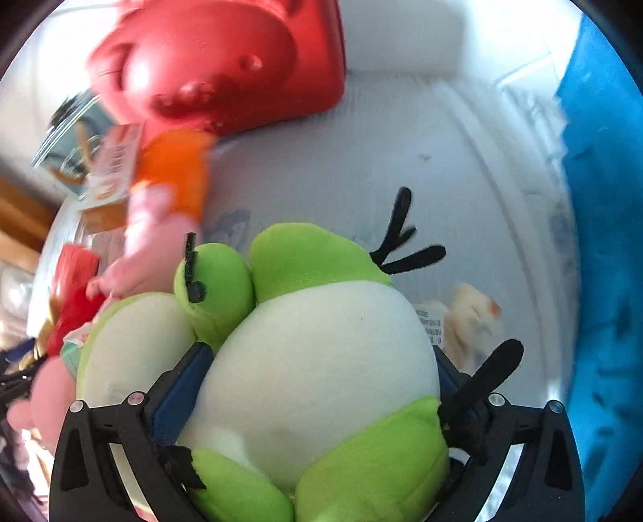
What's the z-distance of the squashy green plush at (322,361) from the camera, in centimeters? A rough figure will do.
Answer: 8 cm
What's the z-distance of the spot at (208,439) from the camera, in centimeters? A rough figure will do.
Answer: 7 cm
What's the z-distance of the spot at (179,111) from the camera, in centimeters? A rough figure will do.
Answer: 21 cm
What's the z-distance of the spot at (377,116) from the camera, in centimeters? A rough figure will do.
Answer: 28 cm
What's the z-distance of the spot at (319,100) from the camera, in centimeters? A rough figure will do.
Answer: 25 cm
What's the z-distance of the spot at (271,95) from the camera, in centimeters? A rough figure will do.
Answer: 23 cm
